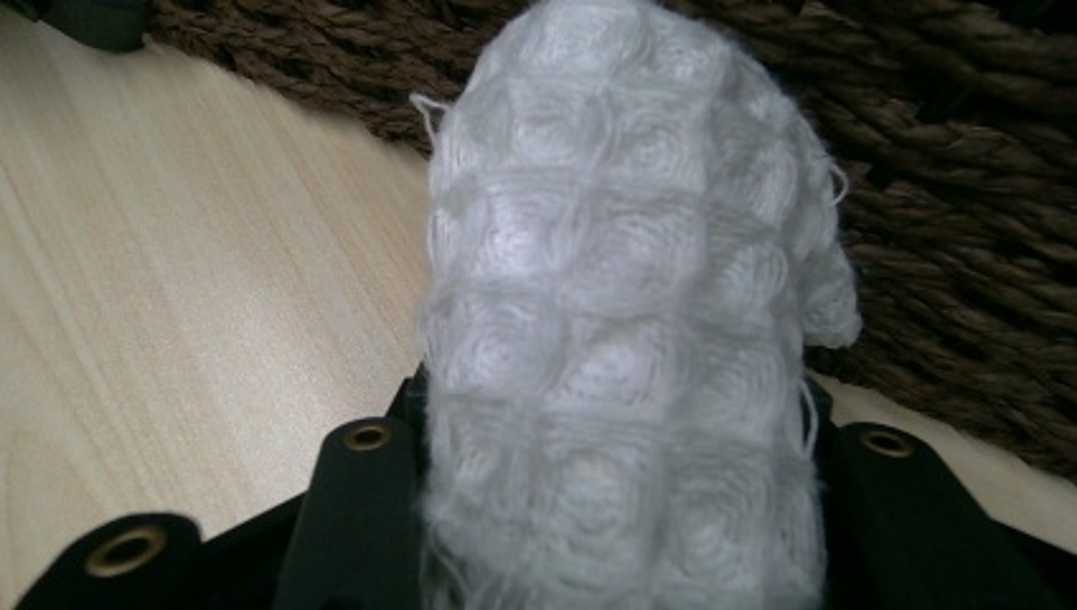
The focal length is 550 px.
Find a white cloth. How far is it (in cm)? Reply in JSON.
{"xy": [621, 316], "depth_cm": 6.3}
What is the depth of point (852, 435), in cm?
7.3
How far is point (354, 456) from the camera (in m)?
0.070
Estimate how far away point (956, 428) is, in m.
0.116
